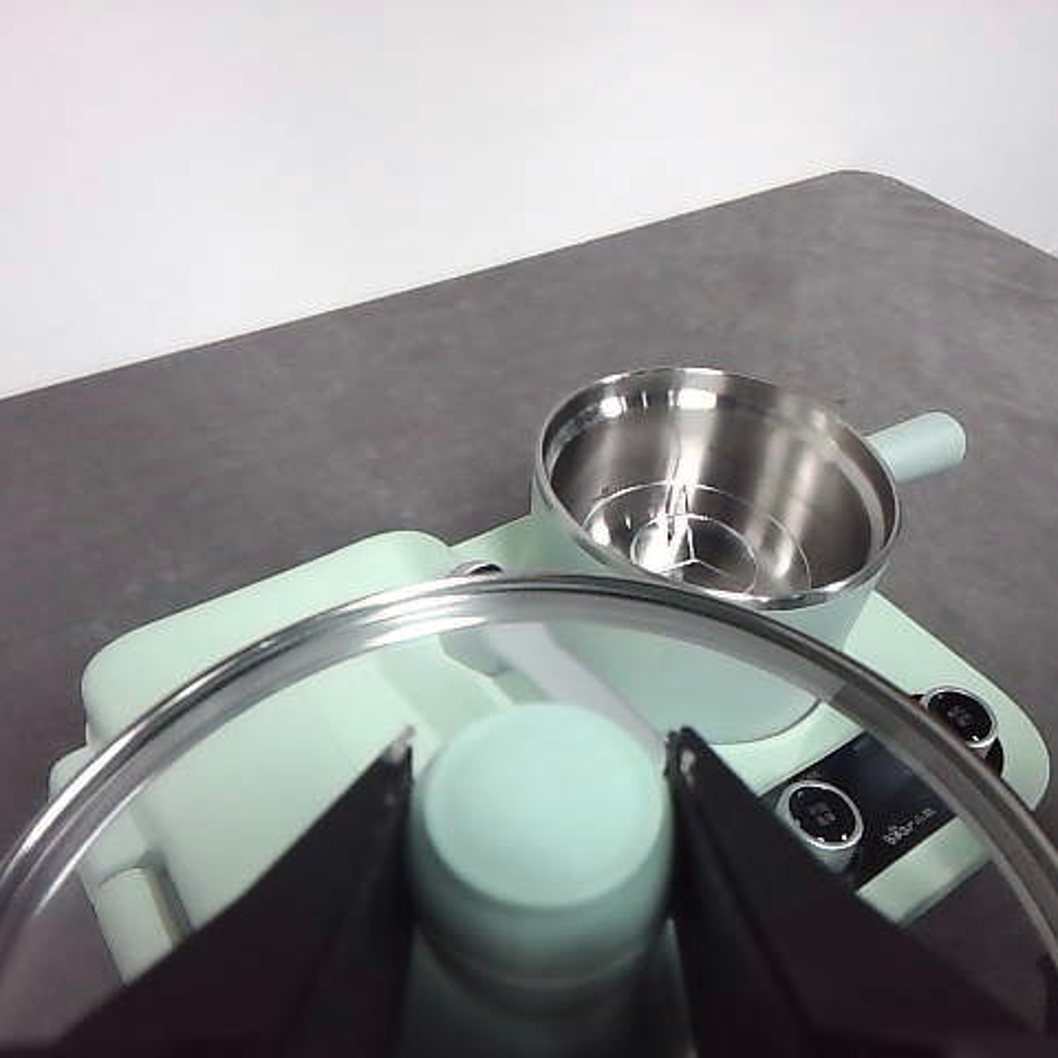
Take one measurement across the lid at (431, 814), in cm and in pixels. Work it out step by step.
Actual span ≈ 14.6 cm
Endpoints: (40, 814), (1028, 814)
Span in the image = 1028 - 40 = 988 px
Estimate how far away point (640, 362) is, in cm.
75.2
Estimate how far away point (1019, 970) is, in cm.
42.1
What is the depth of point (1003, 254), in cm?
93.7
